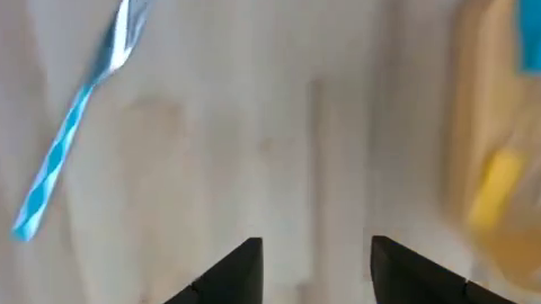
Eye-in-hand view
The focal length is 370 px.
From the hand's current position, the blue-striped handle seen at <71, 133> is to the left.
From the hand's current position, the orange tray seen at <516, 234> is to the right.
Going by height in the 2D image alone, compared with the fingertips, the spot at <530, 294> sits lower.
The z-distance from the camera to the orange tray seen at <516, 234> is 26.6 cm.
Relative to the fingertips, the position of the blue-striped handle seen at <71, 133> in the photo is higher.
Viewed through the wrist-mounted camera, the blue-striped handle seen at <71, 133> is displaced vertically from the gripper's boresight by 0.5 cm up.
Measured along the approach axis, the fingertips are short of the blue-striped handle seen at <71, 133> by 15.6 cm.
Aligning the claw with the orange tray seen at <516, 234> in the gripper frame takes 15.6 cm right and 6.6 cm down.
